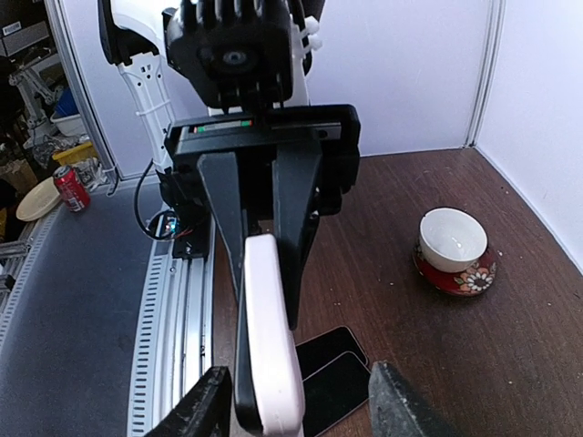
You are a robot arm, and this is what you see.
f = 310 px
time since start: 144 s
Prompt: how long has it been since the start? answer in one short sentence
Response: it's been 144 s since the start.

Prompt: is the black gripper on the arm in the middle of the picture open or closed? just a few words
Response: closed on an object

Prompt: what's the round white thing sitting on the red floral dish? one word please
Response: bowl

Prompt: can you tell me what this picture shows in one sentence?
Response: a robot arm holds a long white and black object over a dark wooden table, with a white bowl on a red floral saucer and some flat black items nearby.

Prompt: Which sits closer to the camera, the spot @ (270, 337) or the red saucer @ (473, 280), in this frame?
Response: spot @ (270, 337)

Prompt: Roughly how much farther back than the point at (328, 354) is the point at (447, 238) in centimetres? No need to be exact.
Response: 10

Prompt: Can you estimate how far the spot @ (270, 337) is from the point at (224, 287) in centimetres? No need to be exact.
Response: 43

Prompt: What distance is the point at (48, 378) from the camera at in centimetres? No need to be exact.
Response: 35

